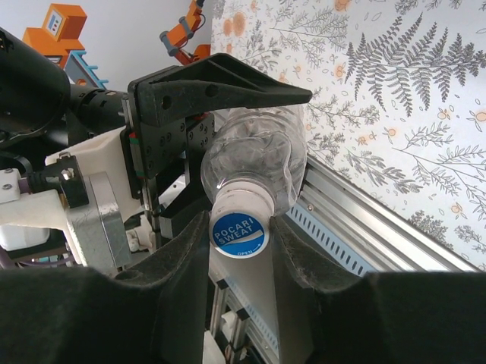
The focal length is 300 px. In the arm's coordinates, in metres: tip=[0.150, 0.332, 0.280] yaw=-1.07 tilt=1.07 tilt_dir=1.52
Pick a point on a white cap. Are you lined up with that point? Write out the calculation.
White cap: at (244, 208)
Going straight down, the gripper lands at: (478, 145)
Error right in the image: about 0.011 m (as if seen from straight overhead; perspective puts the point's pixel left of the landing spot)
Error up in the image: about 0.012 m (as if seen from straight overhead; perspective puts the point's pixel below the landing spot)
Image right, in the arm's axes = (cos(yaw), sin(yaw)) = (cos(-1.07), sin(-1.07)) = (0.480, -0.877)
Image up, in the arm's axes = (-sin(yaw), cos(yaw)) = (0.877, 0.480)
Move = error right * image right + error up * image up = 0.011 * (0.480, -0.877) + 0.012 * (0.877, 0.480) = (0.016, -0.004) m
Goal = tip + move = (0.150, 0.332) + (0.016, -0.004) = (0.166, 0.328) m
Distance to move = sqrt(0.016^2 + (-0.004)^2) = 0.016 m
Lined up (within 0.02 m)? 0.016 < 0.02, so yes
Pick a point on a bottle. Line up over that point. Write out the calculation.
Bottle: at (254, 162)
Going straight down, the gripper lands at: (478, 145)
Error right in the image: about -0.021 m
Error up in the image: about 0.020 m (as if seen from straight overhead; perspective puts the point's pixel below the landing spot)
Image right, in the arm's axes = (cos(yaw), sin(yaw)) = (cos(-1.07), sin(-1.07)) = (0.480, -0.877)
Image up, in the arm's axes = (-sin(yaw), cos(yaw)) = (0.877, 0.480)
Move = error right * image right + error up * image up = -0.021 * (0.480, -0.877) + 0.020 * (0.877, 0.480) = (0.007, 0.028) m
Goal = tip + move = (0.150, 0.332) + (0.007, 0.028) = (0.157, 0.360) m
Distance to move = sqrt(0.007^2 + 0.028^2) = 0.029 m
Lined up already (within 0.02 m)? 0.029 >= 0.02, so no
